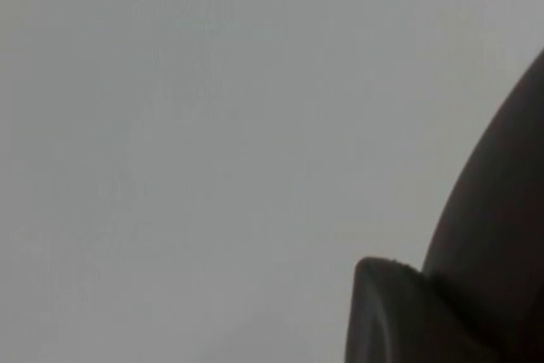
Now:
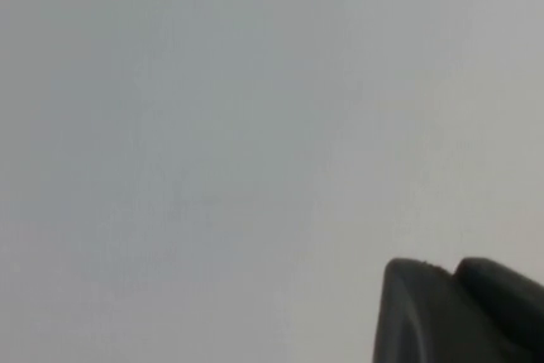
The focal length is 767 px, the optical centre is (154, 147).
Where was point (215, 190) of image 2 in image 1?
out of view
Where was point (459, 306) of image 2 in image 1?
on the gripper
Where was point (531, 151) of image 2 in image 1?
out of view
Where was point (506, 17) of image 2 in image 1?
out of view
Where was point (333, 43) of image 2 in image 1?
out of view
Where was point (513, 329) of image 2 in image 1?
on the gripper
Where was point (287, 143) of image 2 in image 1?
out of view
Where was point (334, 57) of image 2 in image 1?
out of view
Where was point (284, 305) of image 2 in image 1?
out of view
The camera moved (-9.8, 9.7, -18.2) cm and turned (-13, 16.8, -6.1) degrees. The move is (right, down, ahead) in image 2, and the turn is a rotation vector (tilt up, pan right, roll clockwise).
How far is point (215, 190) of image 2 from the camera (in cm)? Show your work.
Match in image 1: out of view, so can't triangulate
Depth ≈ 55.6 cm
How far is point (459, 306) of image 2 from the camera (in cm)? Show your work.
Match in image 1: it moves with the camera, so can't triangulate
Depth ≈ 9.7 cm
